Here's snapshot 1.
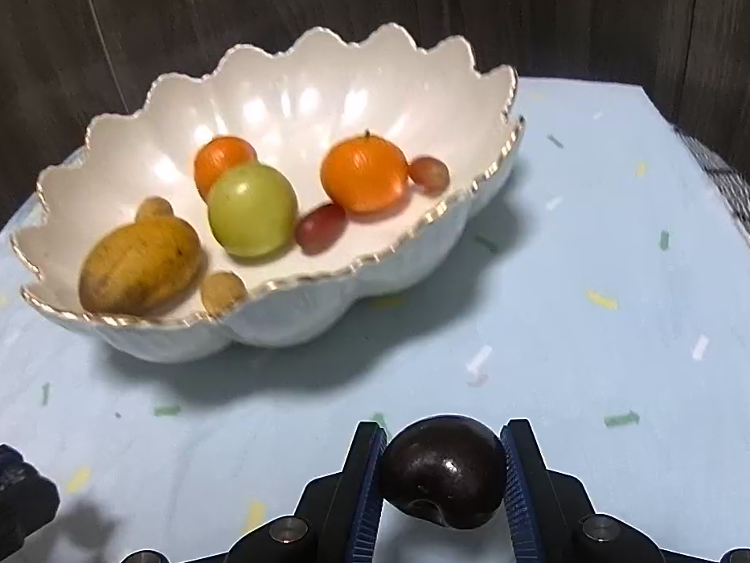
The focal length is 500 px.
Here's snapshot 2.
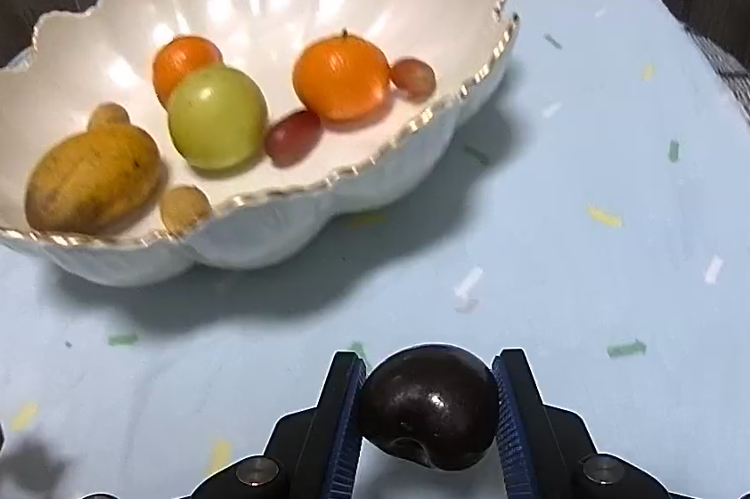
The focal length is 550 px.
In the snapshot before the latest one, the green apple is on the left.
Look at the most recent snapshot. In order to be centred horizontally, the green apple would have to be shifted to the right.
